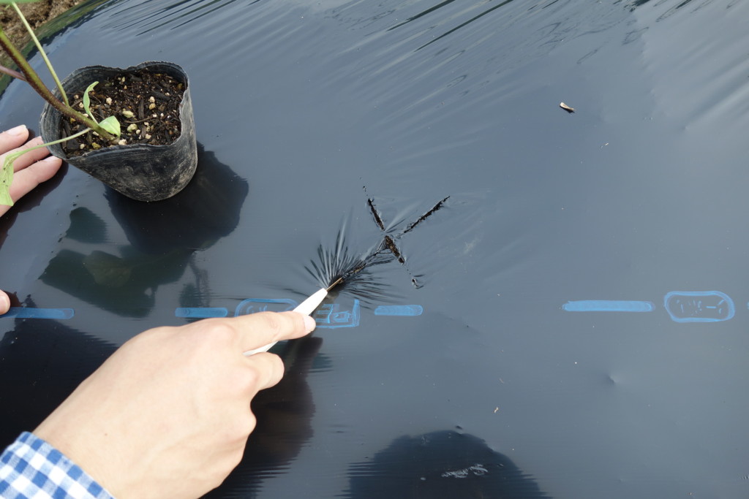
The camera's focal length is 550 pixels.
true width of the black plastic plant pot: 8.8 cm
the white plastic tool handle grip opening: 0.9 cm
estimated depth of the black plastic plant pot: 33.2 cm
the white plastic tool handle near (300, 309)–the black plastic plant pot near (132, 158) distance: 13.8 cm
